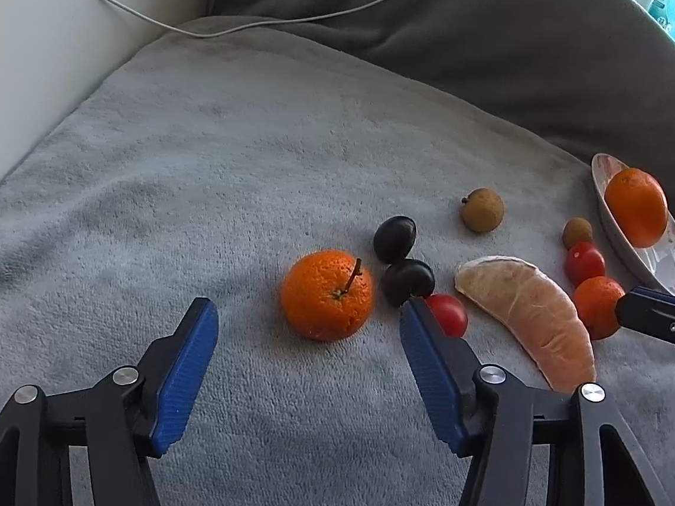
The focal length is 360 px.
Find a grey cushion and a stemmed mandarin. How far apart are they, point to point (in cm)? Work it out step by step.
Grey cushion: at (434, 53), depth ≈ 32.2 cm
Stemmed mandarin: at (326, 293), depth ≈ 13.0 cm
Difference across the image ≈ 22.0 cm
Depth difference = 32.2 - 13.0 = 19.2 cm
Straight-line distance = √(difference across the image² + depth difference²) = √(22.0² + 19.2²) = 29.2 cm
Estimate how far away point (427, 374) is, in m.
0.085
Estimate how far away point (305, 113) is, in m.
0.236
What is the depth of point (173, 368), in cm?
7.6
